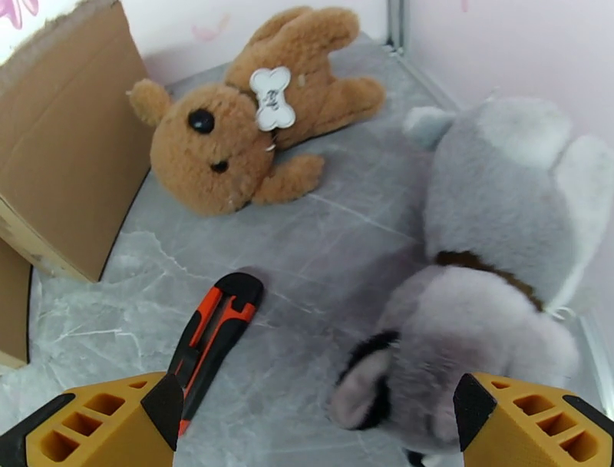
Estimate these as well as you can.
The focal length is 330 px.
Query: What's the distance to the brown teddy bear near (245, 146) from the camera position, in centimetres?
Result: 23.4
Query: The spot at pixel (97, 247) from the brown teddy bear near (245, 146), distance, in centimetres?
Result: 19.1
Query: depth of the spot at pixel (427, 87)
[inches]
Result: 14.6
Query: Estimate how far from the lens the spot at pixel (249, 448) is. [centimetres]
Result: 18.4
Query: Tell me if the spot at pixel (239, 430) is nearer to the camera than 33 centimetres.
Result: yes
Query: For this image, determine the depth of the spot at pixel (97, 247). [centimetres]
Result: 27.2
